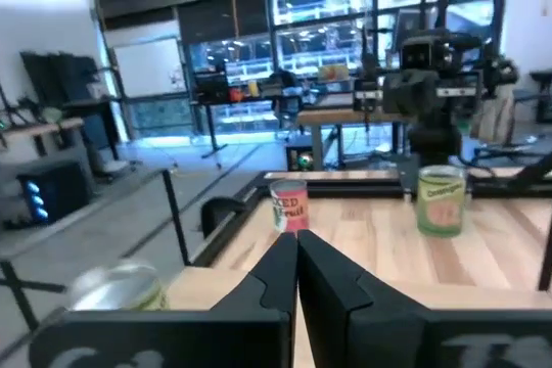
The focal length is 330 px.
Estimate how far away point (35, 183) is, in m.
2.75
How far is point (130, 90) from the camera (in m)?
4.86
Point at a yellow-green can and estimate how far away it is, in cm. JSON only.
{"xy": [441, 183], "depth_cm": 49.9}
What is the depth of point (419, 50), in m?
0.50
